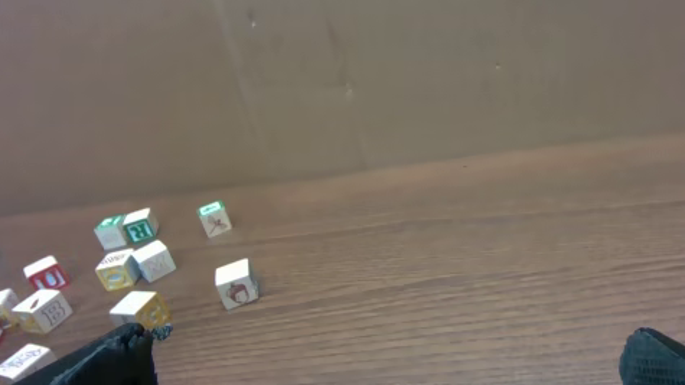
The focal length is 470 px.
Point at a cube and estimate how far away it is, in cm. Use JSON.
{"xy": [235, 281], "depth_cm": 41.7}
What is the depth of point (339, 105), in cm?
62.1
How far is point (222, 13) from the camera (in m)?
0.587
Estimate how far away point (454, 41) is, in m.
0.562
